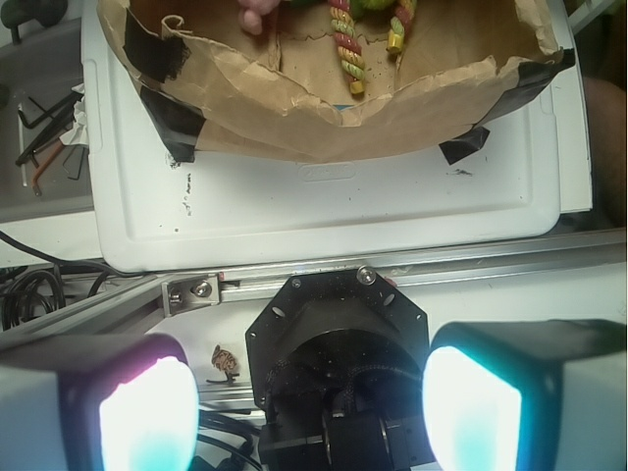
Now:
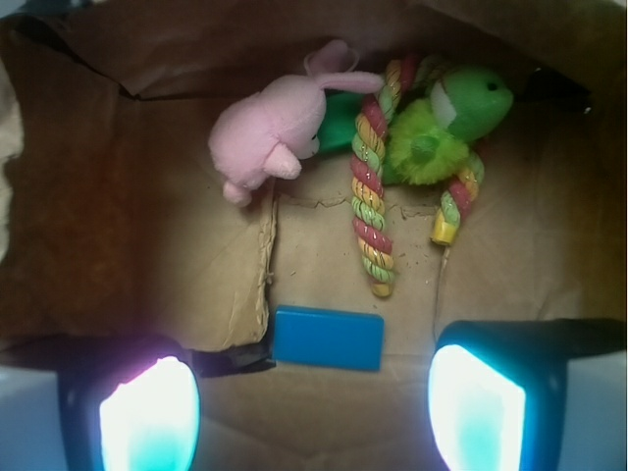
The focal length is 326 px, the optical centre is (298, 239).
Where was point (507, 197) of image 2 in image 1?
[436, 23]
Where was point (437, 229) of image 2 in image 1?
[390, 41]
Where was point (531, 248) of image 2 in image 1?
[455, 55]
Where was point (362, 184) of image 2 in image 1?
[337, 9]
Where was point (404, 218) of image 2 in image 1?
[368, 43]
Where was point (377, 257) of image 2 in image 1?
[352, 57]
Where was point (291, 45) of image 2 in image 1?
out of view
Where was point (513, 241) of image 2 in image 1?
[443, 52]
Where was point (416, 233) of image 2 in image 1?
[377, 53]
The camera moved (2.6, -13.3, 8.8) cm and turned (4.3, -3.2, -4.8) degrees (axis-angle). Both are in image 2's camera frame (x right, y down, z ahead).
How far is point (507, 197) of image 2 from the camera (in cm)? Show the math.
Same point in image 1: (436, 23)
Lens distortion: too large to triangulate
Estimated depth ≈ 18.8 cm
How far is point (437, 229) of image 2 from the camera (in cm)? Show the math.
Same point in image 1: (390, 41)
Lens distortion: too large to triangulate
Estimated depth ≈ 18.0 cm
